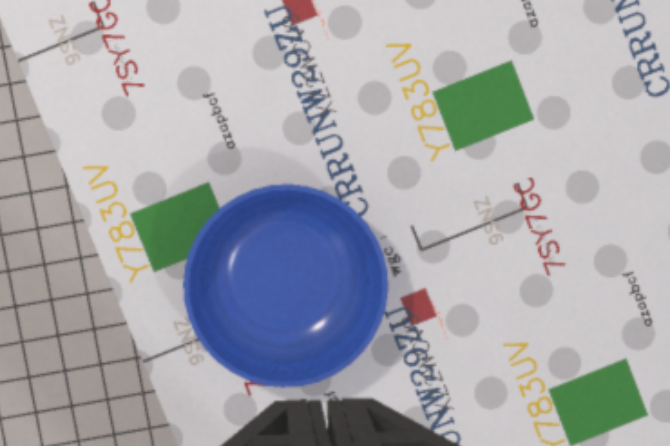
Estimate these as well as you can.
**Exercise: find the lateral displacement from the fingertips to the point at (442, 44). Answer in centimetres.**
right: 9.4 centimetres

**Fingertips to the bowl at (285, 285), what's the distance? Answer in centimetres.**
about 31.8 centimetres

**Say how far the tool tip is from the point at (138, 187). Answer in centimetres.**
about 32.5 centimetres

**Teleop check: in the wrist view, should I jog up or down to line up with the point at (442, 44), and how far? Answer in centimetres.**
up: 7.8 centimetres

